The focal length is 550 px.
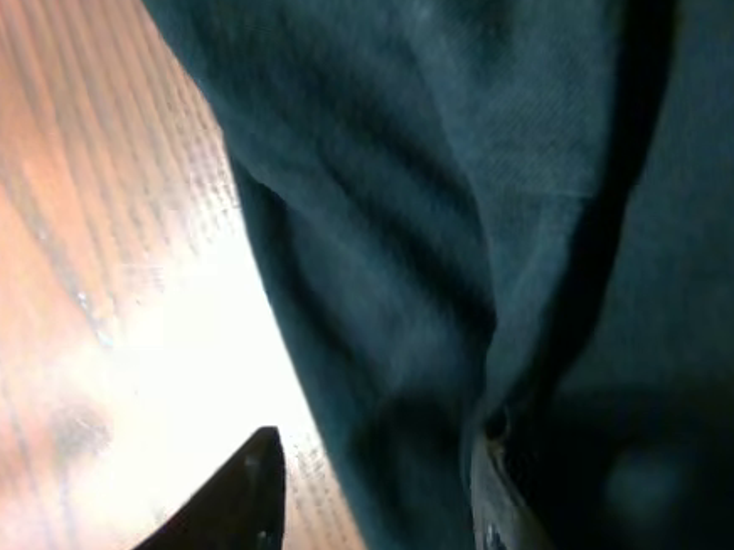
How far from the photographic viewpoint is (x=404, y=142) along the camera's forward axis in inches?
3.93

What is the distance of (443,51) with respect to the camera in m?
0.09

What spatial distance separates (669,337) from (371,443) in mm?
58

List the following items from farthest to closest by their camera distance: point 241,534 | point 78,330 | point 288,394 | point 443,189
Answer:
1. point 78,330
2. point 288,394
3. point 443,189
4. point 241,534

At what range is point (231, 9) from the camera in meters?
0.11

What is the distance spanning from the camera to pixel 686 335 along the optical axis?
0.270ft

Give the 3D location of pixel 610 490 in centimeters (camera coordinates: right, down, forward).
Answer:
(4.1, 3.6, 9.0)

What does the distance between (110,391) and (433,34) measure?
0.14m

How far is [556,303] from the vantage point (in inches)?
3.42

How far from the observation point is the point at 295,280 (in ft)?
0.38

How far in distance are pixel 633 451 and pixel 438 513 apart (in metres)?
0.04

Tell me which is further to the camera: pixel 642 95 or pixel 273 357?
pixel 273 357

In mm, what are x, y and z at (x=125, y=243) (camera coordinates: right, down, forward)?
(-67, -9, 152)

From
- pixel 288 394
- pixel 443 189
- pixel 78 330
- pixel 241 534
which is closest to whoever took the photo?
pixel 241 534

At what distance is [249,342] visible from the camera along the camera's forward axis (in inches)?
5.29

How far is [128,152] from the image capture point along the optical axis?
14.6cm

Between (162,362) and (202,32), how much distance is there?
0.287ft

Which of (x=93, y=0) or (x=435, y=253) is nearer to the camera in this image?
(x=435, y=253)

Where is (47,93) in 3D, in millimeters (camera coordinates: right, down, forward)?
(-94, -54, 160)

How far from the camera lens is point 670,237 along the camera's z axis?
8.2cm

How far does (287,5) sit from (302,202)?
0.130 feet

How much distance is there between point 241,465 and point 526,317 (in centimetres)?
4.9

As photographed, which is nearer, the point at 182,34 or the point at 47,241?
the point at 182,34
